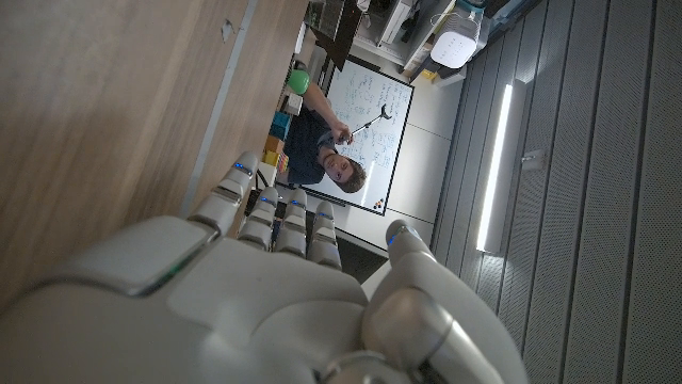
the point at 290,22 camera depth - 0.42 m
the point at 313,201 observed depth - 2.16 m
depth of the point at 514,249 - 1.58 m
depth reading for the point at 345,31 - 0.78 m
